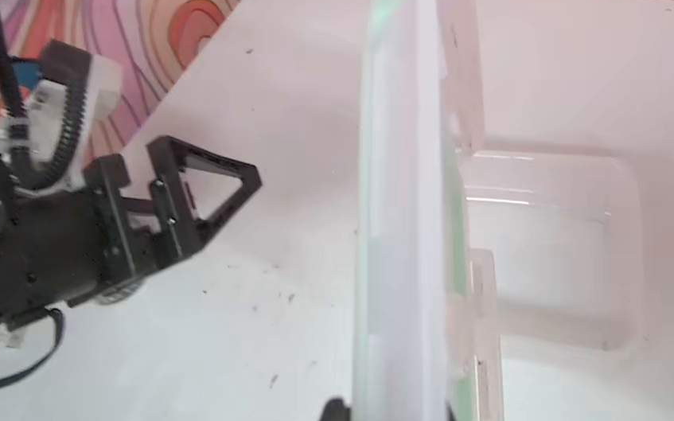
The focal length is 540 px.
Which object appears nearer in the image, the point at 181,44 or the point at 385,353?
the point at 385,353

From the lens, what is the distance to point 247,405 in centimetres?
46.6

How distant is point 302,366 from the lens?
464 mm

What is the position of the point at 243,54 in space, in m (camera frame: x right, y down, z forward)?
(-0.117, -0.187, 0.673)

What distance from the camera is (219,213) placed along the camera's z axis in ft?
1.124

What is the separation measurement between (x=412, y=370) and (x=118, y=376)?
1.638 ft

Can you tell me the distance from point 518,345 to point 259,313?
8.77 inches

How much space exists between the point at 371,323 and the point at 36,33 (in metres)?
0.634

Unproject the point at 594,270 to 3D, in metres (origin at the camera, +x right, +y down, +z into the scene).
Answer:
(0.202, 0.042, 0.413)

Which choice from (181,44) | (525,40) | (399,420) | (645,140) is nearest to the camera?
(399,420)

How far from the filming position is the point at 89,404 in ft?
1.700

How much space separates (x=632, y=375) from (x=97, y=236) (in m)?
0.356

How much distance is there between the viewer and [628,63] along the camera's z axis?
0.481m

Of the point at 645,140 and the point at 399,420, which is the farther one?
the point at 645,140

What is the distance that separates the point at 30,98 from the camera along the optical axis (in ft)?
1.050

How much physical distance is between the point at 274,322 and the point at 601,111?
1.129 ft

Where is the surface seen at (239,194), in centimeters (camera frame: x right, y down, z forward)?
(-6.3, -1.2, 36.2)

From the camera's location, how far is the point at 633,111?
458 millimetres

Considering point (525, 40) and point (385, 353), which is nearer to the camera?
point (385, 353)

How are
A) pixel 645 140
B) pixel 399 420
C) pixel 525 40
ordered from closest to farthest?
1. pixel 399 420
2. pixel 645 140
3. pixel 525 40

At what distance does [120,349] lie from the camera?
0.533 m

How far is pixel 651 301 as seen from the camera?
0.389 m
